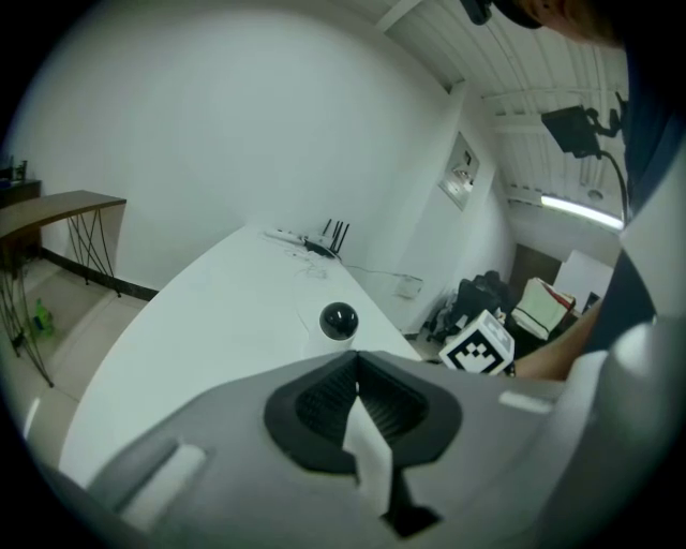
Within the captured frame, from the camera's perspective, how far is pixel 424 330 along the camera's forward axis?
1974 mm

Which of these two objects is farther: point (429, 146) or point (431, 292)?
point (431, 292)

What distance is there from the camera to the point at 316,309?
1.338 ft

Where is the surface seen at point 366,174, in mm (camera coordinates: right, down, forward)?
(124, -711, 1039)

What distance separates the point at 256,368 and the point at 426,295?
1.634 m

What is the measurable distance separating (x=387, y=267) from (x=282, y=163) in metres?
1.039

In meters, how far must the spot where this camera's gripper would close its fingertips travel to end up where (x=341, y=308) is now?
0.139

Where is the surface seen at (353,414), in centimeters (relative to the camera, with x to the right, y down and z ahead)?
(0.6, 19.7, 18.4)

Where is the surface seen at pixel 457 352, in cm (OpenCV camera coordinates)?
(12.8, 9.3, 15.9)

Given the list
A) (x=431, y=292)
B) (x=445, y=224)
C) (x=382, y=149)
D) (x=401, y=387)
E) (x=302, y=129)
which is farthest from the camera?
(x=431, y=292)

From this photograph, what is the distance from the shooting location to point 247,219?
2.878 ft

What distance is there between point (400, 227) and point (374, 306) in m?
0.874

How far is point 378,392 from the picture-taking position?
0.081 m

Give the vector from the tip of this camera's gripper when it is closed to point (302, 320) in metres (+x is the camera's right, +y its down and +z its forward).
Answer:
(-0.109, 0.049, 0.234)

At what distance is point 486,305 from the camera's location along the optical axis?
130.3cm

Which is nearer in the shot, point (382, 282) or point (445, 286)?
point (382, 282)

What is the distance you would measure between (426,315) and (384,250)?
0.970 meters

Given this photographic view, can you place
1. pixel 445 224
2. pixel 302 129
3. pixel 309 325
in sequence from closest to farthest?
pixel 309 325 < pixel 302 129 < pixel 445 224

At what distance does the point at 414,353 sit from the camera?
37.6 cm

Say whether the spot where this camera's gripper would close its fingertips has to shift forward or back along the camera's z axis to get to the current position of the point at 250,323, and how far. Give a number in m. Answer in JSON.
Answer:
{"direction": "forward", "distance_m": 0.158}

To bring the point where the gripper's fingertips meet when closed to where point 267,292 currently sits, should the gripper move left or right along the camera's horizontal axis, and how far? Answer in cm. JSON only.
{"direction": "left", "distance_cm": 21.3}

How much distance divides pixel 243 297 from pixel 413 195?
1306mm

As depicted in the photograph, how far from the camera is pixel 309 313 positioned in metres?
0.378

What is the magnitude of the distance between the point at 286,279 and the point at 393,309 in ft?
3.809

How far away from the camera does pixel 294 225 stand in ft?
3.321

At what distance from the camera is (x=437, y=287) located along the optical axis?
5.193 ft

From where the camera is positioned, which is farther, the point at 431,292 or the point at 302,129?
the point at 431,292
